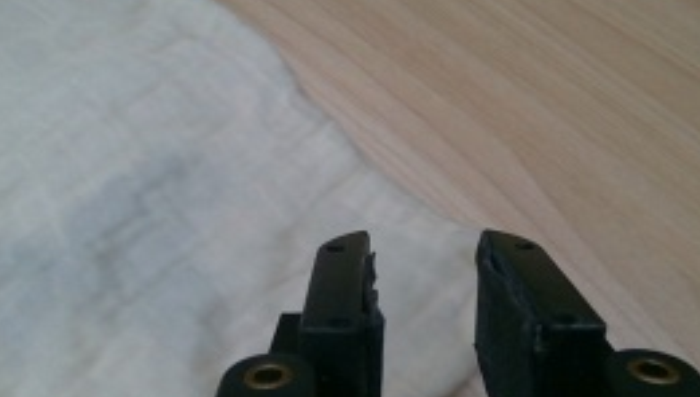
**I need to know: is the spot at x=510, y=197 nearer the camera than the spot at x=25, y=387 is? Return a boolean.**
false

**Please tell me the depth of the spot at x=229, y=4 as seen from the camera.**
From where the picture was taken, the spot at x=229, y=4 is about 21.3 cm away.

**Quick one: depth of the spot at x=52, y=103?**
The spot at x=52, y=103 has a depth from the camera of 19.3 cm.

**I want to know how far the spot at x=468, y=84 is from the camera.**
The range from the camera to the spot at x=468, y=84 is 19.3 cm.

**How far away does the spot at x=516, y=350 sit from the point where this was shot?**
In this image, the depth of the spot at x=516, y=350 is roughly 7.6 cm.

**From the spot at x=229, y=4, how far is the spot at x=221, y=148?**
The Euclidean distance from the spot at x=229, y=4 to the spot at x=221, y=148 measures 6.2 cm.

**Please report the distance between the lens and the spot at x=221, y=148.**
Seen from the camera, the spot at x=221, y=148 lies at a depth of 18.2 cm.

